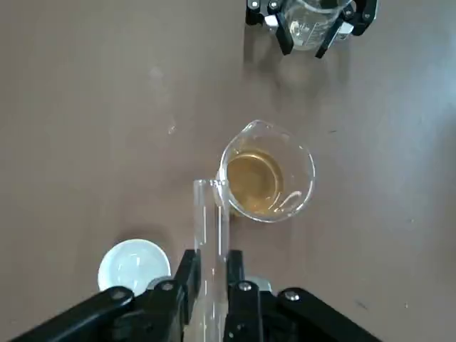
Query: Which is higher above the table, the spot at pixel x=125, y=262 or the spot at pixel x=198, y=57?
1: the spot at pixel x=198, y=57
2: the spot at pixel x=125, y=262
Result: 2
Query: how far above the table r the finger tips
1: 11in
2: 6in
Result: 2
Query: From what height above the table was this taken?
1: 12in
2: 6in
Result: 1
